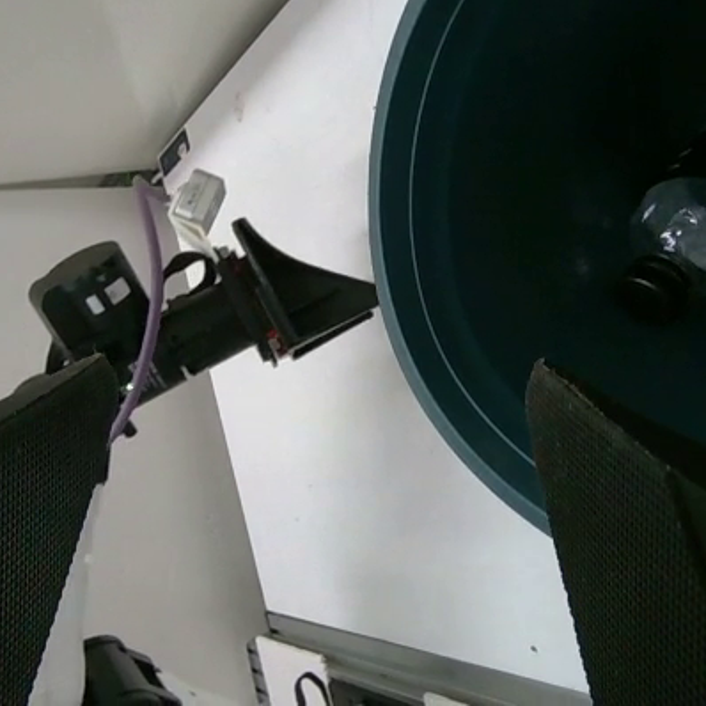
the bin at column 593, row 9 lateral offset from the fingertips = right: 10.3 cm
